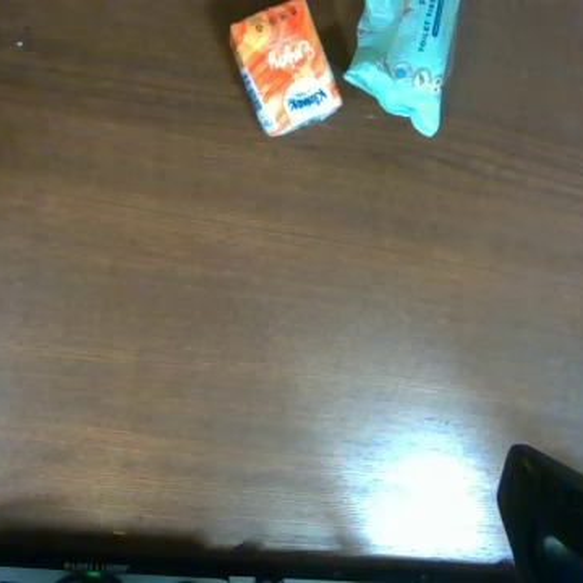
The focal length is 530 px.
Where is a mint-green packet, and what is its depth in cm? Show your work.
Pixel: (407, 26)
Edge pixels: (355, 53), (448, 68)
Size in pixels = sqrt((448 - 355)^2 + (68 - 53)^2) = 94 px
Actual size: about 6.3 cm
Depth = focal length * actual size / size in pixels = 530 * 6.3 / 94 = 35.5 cm
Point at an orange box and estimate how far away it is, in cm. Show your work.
Pixel: (277, 47)
Edge pixels: (245, 82), (324, 53)
Size in pixels = sqrt((324 - 245)^2 + (82 - 53)^2) = 84 px
Actual size: about 5.5 cm
Depth = focal length * actual size / size in pixels = 530 * 5.5 / 84 = 34.7 cm
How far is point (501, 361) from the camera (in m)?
0.43
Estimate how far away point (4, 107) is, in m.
0.35
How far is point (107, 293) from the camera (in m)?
0.37
